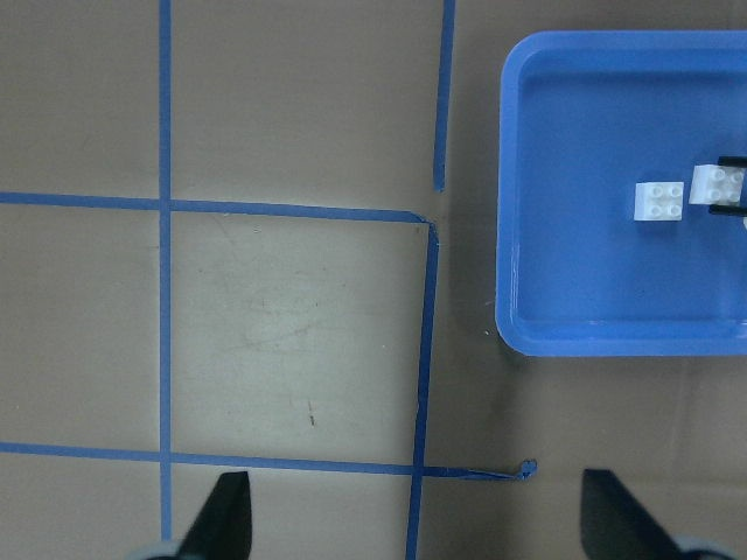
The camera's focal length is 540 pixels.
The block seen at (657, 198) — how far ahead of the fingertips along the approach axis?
0.302 m
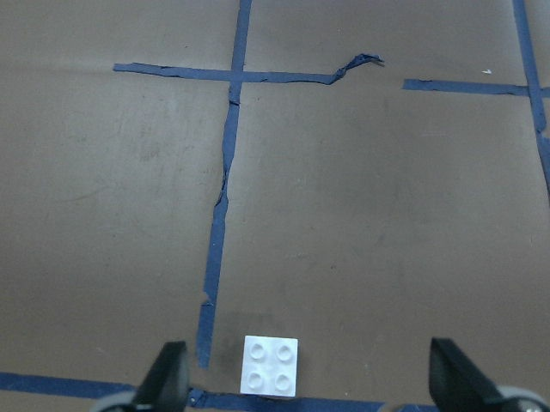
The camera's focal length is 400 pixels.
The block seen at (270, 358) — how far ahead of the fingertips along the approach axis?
0.069 m
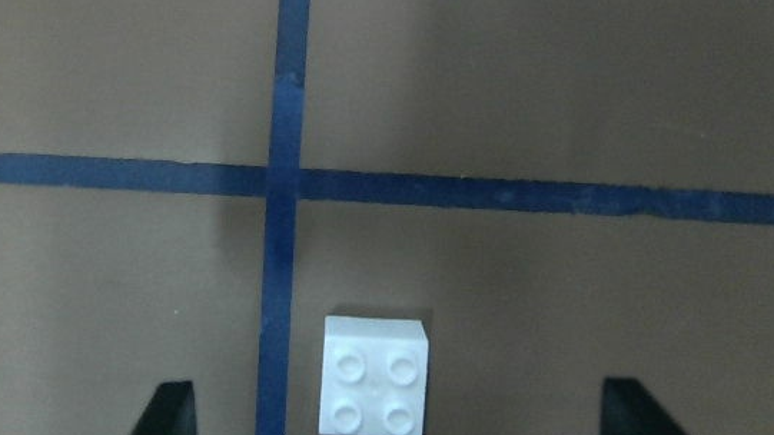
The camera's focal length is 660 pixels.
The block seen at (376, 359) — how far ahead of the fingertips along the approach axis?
0.023 m
